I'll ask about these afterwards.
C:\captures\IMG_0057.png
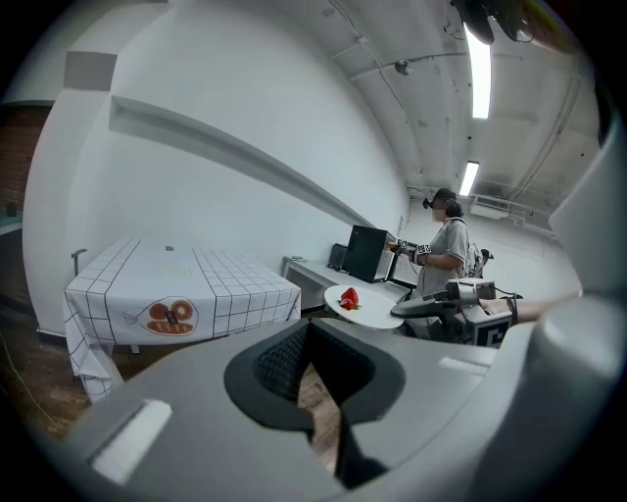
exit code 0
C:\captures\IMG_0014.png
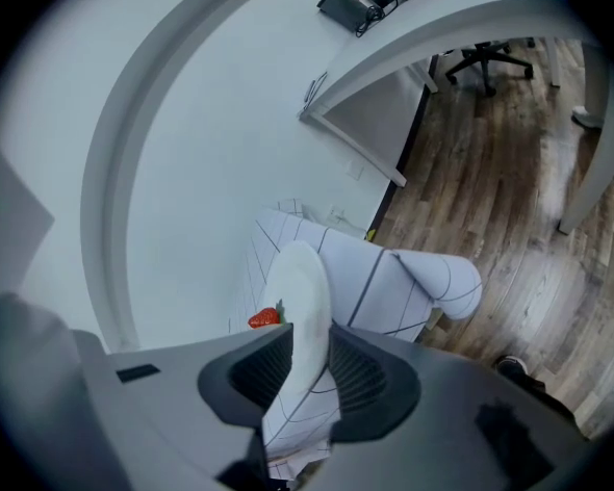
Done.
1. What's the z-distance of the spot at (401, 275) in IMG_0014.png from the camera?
3.8 inches
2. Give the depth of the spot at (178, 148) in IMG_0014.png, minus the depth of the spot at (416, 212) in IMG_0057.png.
-119.0 inches
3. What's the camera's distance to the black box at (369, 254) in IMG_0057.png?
48.1 inches
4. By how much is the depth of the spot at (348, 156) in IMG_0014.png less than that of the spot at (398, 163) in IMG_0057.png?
68.2 inches
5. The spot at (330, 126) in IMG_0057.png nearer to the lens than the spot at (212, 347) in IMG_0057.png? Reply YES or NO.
NO
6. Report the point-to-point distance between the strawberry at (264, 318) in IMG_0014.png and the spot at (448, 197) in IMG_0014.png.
36.5 inches
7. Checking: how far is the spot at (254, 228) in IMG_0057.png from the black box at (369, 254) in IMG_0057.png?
37.3 inches
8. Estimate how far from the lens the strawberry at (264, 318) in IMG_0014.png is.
5.9 inches
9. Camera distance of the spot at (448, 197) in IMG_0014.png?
23.7 inches
